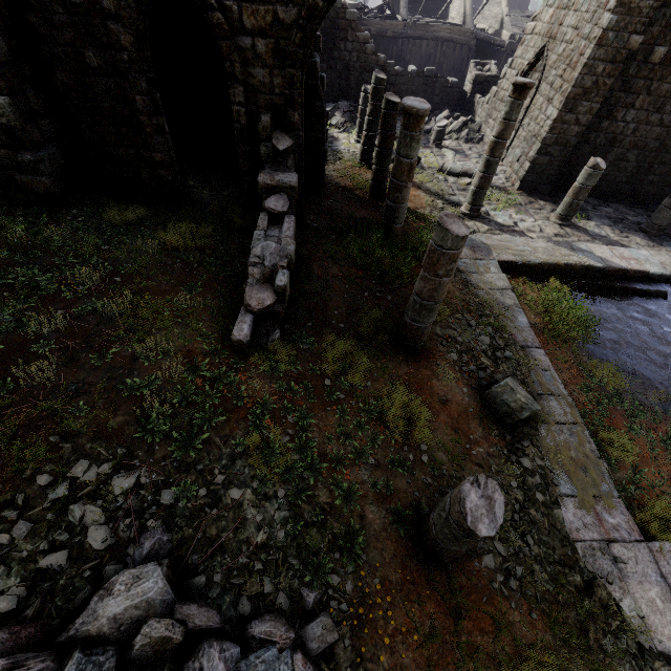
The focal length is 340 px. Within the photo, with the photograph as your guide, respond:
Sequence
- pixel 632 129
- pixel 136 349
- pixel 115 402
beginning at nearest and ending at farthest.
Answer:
1. pixel 115 402
2. pixel 136 349
3. pixel 632 129

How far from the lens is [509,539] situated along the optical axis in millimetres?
4570

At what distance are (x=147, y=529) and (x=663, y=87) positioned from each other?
1883 centimetres

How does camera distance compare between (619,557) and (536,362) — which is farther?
(536,362)

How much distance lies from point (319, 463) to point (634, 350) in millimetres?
8884

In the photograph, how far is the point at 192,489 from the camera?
3.65 metres

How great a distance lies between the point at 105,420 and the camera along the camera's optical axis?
398cm

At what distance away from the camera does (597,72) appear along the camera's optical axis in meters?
11.0

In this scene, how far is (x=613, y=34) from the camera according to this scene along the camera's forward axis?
1027 centimetres

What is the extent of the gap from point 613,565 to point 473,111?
74.2 feet

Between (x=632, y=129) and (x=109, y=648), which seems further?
(x=632, y=129)

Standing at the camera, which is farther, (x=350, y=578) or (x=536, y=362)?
(x=536, y=362)

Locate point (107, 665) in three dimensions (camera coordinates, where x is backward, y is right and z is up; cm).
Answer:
(-264, -179, -259)

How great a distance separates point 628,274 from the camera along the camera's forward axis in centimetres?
1009

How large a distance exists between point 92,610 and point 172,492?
1.10 metres

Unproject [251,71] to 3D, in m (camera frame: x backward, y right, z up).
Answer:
(-6.16, -1.55, 4.84)

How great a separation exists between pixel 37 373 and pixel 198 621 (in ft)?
11.0

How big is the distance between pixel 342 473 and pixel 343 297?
11.9ft

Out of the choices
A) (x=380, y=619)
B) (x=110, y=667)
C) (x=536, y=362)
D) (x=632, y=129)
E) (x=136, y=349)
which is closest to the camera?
(x=110, y=667)

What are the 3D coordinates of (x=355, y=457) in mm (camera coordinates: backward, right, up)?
(-4684, 285, -1705)

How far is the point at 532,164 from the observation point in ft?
43.4

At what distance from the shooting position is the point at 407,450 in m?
5.00

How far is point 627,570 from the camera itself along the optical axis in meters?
4.70
